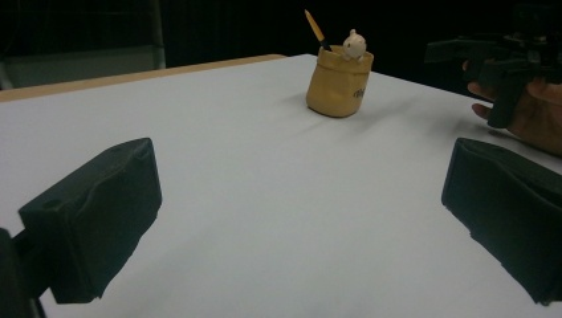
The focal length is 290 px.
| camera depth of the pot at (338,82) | 14.2 inches |
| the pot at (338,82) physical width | 2.8 inches |
